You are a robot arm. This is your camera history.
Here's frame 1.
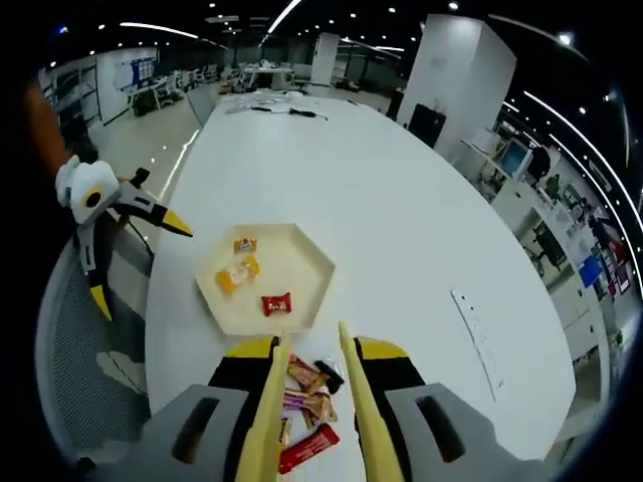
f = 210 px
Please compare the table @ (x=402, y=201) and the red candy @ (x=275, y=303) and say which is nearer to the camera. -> The red candy
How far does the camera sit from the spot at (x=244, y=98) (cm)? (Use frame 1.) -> 105.2 cm
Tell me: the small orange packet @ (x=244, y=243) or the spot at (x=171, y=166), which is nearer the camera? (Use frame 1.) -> The small orange packet @ (x=244, y=243)
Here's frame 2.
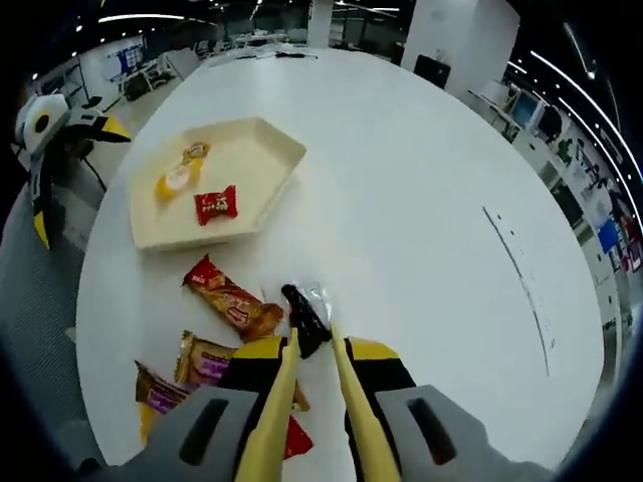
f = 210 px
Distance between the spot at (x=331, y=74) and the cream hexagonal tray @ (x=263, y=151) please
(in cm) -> 52.0 cm
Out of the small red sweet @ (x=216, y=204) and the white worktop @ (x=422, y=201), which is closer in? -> The small red sweet
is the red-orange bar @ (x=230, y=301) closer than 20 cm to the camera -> Yes
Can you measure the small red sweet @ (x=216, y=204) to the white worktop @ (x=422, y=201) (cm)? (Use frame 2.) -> 23.0 cm
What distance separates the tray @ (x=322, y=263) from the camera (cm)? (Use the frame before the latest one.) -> 35.3 cm
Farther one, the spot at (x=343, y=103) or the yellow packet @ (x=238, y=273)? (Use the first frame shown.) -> The spot at (x=343, y=103)
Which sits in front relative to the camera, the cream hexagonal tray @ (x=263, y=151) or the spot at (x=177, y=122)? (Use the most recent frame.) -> The cream hexagonal tray @ (x=263, y=151)
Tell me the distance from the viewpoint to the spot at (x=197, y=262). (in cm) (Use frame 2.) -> 17.1 cm
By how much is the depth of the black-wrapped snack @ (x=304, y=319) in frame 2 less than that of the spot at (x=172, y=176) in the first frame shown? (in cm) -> 181.7 cm
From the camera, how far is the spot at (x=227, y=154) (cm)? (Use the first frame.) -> 58.8 cm
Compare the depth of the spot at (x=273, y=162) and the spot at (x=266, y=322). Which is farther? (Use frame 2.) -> The spot at (x=273, y=162)
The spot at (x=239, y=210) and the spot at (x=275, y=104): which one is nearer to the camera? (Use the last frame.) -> The spot at (x=239, y=210)
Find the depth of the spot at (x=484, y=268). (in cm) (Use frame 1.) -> 45.3 cm
